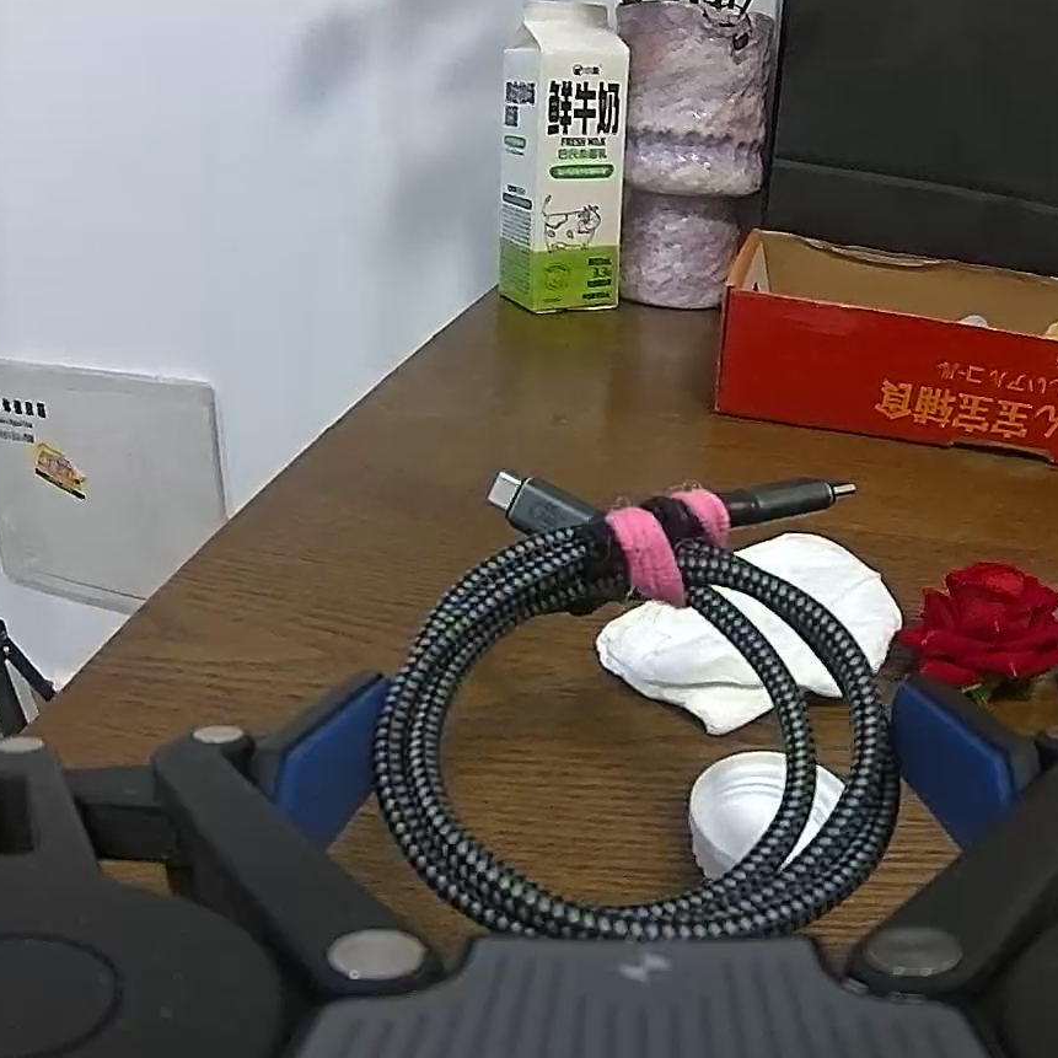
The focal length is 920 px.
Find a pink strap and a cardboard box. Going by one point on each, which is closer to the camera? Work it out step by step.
Pink strap: at (642, 537), depth ≈ 16.3 cm
Cardboard box: at (833, 338), depth ≈ 47.1 cm
Compare the depths: 16.3 < 47.1
Closer to the camera: pink strap
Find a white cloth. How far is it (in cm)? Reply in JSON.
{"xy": [669, 654], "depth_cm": 27.9}
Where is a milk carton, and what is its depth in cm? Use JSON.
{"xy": [567, 60], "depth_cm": 60.9}
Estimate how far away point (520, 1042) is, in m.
0.05
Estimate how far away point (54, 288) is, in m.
0.91
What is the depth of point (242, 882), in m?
0.07
